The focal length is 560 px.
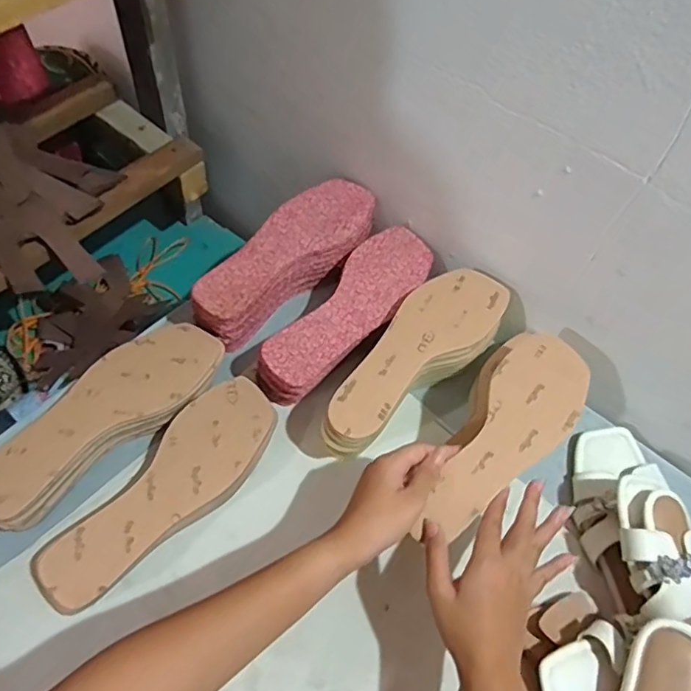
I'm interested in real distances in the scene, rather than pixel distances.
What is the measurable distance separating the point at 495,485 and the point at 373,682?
0.648 feet

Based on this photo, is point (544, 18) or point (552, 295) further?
point (552, 295)

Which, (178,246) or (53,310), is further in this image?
(178,246)

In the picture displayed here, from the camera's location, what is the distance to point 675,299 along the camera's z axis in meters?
0.501

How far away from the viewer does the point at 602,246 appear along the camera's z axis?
0.503m

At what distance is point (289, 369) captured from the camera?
1.805 feet

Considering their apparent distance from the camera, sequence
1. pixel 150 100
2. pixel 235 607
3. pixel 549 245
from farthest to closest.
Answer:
pixel 150 100 → pixel 549 245 → pixel 235 607

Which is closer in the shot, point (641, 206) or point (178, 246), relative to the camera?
point (641, 206)

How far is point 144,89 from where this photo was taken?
28.58 inches

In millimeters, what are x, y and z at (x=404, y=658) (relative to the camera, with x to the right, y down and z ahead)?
(52, 275, 497)

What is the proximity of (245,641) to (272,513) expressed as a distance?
0.186 meters

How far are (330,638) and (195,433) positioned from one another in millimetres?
220

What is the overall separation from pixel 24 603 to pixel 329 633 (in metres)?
0.264

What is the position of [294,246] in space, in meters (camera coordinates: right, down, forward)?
(-0.056, -0.110, 0.624)

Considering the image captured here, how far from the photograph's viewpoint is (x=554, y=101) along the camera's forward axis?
449 millimetres

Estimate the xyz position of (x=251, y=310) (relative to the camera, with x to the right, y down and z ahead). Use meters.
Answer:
(-0.101, -0.037, 0.603)

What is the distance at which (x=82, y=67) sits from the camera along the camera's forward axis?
864 millimetres

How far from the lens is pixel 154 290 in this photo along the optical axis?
0.853m

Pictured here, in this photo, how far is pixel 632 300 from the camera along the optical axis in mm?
526

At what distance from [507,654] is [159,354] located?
0.404m

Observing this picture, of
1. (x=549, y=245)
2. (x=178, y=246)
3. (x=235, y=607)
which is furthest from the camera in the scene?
(x=178, y=246)

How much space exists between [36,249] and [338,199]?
342 millimetres

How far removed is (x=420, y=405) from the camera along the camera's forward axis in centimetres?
62.6
